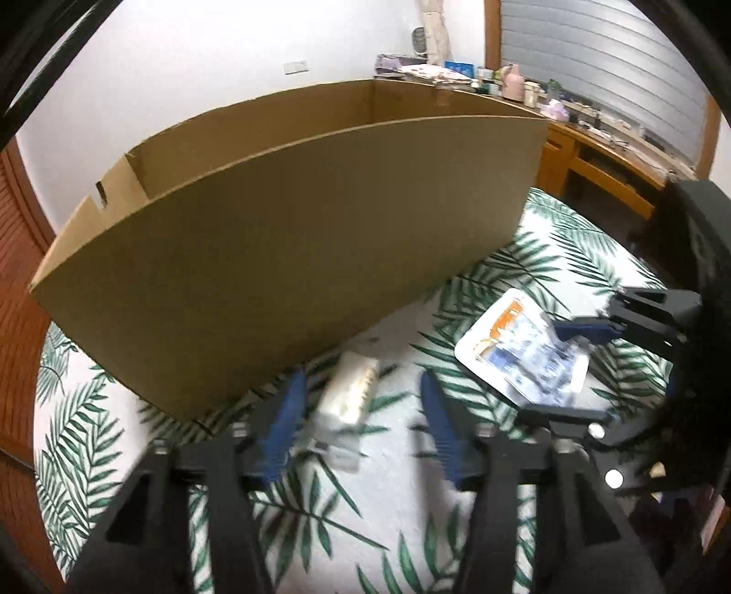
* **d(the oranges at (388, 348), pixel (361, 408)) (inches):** Not in the image
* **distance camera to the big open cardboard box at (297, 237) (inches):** 4.0
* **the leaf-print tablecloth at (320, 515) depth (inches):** 4.2
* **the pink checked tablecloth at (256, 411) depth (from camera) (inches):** Not found
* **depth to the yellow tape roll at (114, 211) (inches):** Not in this picture
